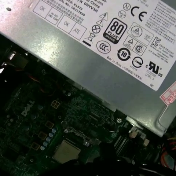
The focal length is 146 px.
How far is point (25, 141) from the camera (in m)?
0.21
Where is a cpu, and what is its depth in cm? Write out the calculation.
Location: (66, 151)
Edges: (60, 163), (72, 144)
Size in pixels = sqrt((72 - 60)^2 + (163 - 144)^2) = 22 px
Physical size: about 3.4 cm
Depth = focal length * physical size / size in pixels = 146 * 3.4 / 22 = 22.6 cm
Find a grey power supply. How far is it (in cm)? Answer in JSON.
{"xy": [102, 44], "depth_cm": 7.5}
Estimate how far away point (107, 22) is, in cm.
7.5
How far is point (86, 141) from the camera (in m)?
0.21
